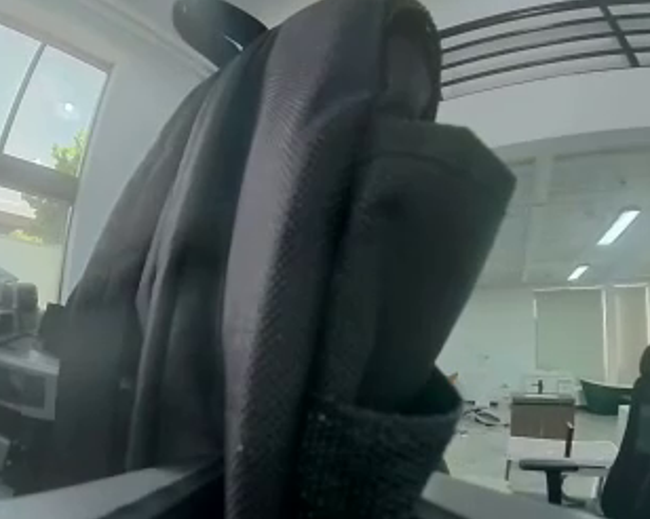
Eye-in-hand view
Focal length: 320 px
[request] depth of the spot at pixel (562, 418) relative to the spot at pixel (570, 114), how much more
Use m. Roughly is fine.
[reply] 1.4 metres
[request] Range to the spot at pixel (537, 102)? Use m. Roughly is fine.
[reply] 1.8 metres
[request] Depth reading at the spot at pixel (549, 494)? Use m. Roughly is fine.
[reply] 0.9 metres
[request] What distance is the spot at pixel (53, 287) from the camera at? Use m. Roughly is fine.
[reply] 2.5 metres
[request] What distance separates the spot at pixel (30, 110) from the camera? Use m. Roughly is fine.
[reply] 2.3 metres
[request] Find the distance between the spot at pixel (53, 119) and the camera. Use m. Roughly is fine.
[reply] 2.5 metres
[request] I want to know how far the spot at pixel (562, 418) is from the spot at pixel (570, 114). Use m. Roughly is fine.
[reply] 3.3 metres
